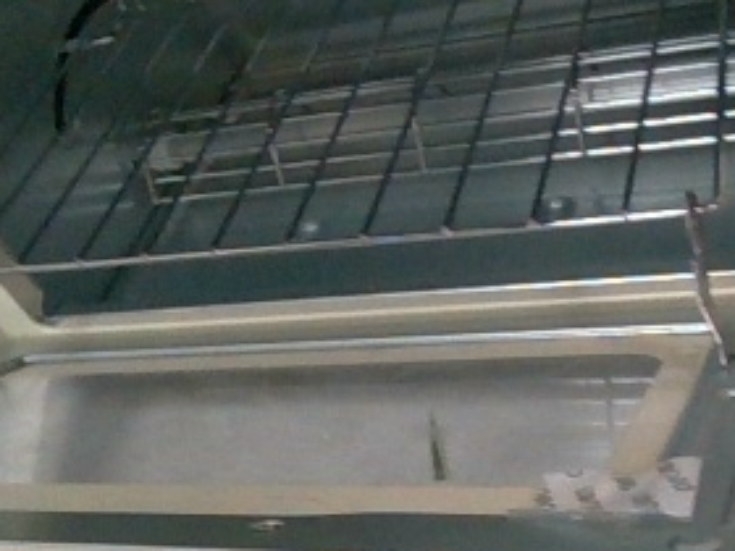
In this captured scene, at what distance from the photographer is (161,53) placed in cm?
46.4

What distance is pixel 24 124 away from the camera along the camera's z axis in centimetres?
39.3

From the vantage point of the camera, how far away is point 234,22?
0.493 m

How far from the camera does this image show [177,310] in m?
0.359

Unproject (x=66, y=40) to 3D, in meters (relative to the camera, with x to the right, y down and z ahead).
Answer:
(-0.111, -0.087, 0.417)

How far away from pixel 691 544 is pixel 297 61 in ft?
1.179

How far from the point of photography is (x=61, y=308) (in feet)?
1.273

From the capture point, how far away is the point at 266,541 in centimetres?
18.2

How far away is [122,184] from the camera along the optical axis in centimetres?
42.2

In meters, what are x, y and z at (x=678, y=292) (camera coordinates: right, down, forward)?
(0.084, 0.004, 0.277)

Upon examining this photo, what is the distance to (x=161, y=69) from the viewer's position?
463 millimetres

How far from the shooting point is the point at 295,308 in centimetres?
33.1

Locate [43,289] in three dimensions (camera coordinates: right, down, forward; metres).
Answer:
(-0.113, 0.006, 0.385)

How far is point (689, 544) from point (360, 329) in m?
0.176
